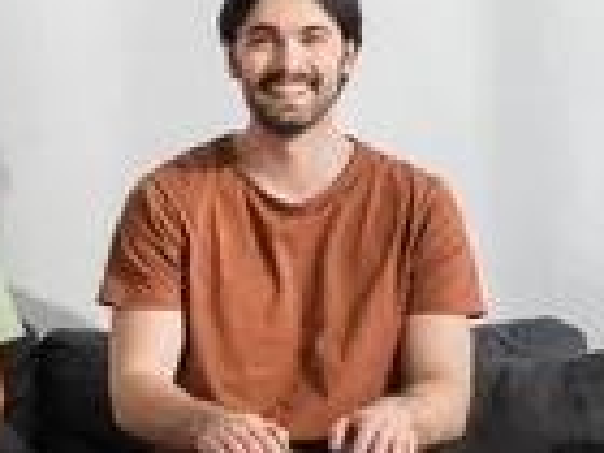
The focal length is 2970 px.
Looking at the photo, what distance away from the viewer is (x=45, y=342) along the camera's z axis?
4.00 meters

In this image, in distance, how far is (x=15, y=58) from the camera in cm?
423

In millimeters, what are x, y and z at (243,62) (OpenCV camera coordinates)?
(-70, -196, 3583)

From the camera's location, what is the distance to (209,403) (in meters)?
3.49

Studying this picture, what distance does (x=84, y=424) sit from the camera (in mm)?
3886

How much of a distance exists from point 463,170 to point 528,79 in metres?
0.16

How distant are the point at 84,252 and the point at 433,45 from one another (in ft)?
1.91

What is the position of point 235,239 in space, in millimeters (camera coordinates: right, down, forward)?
(-81, 16, 3629)

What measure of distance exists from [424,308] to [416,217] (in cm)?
11

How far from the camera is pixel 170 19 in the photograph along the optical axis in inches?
168

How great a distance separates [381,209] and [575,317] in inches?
31.2

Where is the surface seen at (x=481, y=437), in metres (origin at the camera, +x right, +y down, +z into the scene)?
(0.22, 0.26, 3.67)

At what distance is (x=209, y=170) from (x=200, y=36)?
641 millimetres

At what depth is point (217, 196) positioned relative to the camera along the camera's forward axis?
364 centimetres

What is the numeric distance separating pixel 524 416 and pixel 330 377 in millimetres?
260

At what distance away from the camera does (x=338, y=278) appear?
11.8 feet

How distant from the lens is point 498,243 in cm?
434

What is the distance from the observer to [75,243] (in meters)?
4.24
